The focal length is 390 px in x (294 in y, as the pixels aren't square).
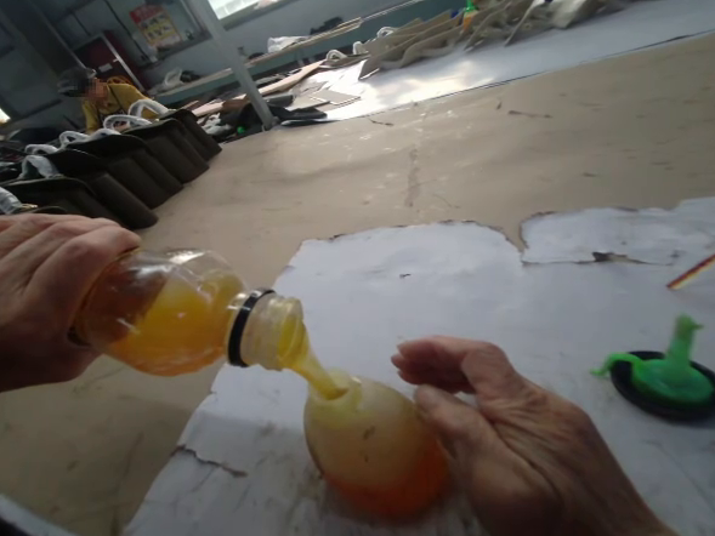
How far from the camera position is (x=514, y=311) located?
1.060 ft

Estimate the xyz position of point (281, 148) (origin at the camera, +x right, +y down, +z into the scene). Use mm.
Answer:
(-157, -337, 778)

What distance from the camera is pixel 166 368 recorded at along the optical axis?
0.161 metres

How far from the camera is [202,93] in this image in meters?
3.809

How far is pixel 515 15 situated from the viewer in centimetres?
115.9

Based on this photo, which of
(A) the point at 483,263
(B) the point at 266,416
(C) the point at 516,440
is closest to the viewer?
(C) the point at 516,440

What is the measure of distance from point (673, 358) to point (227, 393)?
0.258 metres

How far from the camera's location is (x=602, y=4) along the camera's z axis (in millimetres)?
953

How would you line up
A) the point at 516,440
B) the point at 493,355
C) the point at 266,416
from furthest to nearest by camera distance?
the point at 266,416, the point at 493,355, the point at 516,440

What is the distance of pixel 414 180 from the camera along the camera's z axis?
21.12 inches

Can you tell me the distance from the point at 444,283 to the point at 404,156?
13.34 inches

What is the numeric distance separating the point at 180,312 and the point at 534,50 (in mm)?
1140

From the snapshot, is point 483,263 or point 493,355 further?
point 483,263

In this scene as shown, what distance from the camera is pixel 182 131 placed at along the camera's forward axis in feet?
2.451

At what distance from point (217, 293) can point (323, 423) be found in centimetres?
9.8

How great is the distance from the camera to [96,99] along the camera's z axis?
1764 mm

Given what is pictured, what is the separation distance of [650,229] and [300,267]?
0.288m

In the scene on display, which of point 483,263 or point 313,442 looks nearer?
point 313,442

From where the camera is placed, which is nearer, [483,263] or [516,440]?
[516,440]

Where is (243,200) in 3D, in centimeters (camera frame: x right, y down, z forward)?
(-19.0, -14.8, 62.4)

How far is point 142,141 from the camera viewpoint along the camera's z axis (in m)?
0.654

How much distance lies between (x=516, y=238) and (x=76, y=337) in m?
0.354

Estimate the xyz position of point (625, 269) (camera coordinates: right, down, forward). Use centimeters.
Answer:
(18.0, -0.3, 33.2)
